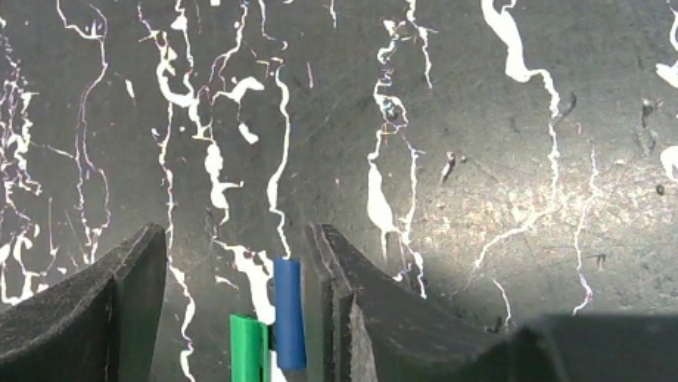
Operator: Please report the distance between the fingertips and the green cap at 249,370. Use cm.
Robot: 9.5 cm
Operator: With a tolerance of 3 cm, is the gripper pointed at the blue cap at 289,313?
Robot: no
Operator: How far away does the blue cap at 289,313 sit from the point where this was shot? Use cm.
Robot: 21.7 cm
